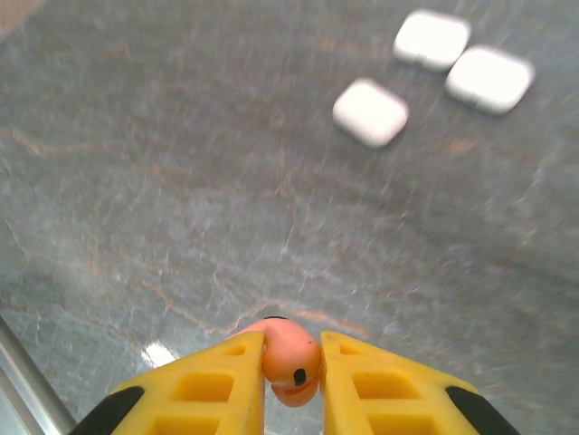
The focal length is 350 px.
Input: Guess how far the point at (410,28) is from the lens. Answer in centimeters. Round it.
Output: It's 31 centimeters away.
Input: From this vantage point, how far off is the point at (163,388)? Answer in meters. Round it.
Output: Looks like 0.06 meters.
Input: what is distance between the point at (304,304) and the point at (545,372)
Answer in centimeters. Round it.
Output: About 16 centimeters.
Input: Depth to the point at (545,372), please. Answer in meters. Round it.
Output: The point at (545,372) sits about 0.23 meters away.
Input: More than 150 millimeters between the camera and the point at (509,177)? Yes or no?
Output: yes
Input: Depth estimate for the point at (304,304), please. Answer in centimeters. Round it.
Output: It's 27 centimeters away.
